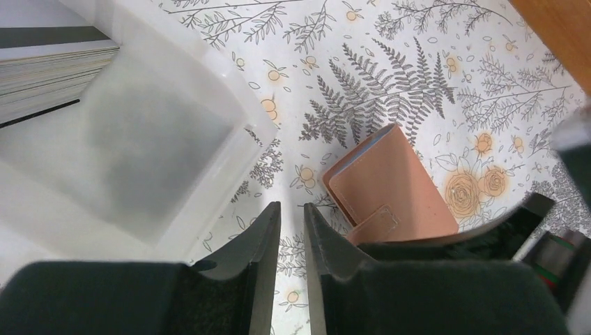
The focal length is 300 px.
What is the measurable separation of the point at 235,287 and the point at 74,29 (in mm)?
208

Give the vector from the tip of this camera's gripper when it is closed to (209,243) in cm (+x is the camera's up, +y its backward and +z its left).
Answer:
(-3.2, -6.1, 6.0)

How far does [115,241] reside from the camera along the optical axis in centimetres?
19.4

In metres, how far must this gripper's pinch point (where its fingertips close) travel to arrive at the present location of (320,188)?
0.090

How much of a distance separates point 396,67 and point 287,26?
0.333 feet

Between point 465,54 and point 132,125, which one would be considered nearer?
point 132,125

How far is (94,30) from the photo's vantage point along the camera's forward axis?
19.1 cm

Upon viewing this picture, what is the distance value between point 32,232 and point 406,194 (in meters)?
0.252

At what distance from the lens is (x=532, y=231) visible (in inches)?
5.17

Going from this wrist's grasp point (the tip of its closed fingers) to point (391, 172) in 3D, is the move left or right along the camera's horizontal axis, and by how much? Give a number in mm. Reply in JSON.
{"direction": "right", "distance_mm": 74}

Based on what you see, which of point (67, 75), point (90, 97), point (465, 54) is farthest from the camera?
point (465, 54)

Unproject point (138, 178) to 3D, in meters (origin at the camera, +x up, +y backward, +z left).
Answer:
(-0.005, -0.199, 0.106)

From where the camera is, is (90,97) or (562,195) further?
(562,195)

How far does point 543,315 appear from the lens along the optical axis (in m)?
0.030

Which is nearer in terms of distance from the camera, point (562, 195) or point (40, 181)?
point (40, 181)

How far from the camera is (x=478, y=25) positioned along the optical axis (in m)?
0.290

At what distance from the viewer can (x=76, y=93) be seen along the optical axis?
0.188 m

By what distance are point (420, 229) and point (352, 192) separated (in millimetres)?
65

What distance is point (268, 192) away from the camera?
224mm

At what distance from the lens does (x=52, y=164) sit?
0.609 ft

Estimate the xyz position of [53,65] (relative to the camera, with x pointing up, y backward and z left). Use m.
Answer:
(0.054, -0.152, 0.125)

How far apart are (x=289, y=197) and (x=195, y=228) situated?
0.078 metres

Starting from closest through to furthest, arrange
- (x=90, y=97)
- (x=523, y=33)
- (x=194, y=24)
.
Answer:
(x=90, y=97) → (x=194, y=24) → (x=523, y=33)

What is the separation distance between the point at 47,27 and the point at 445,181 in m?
0.305

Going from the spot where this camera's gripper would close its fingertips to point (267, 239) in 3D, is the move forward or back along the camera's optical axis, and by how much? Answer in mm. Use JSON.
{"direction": "back", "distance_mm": 53}

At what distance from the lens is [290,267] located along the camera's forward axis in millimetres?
227

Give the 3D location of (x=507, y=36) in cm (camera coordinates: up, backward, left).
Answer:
(13.6, -30.0, -21.3)
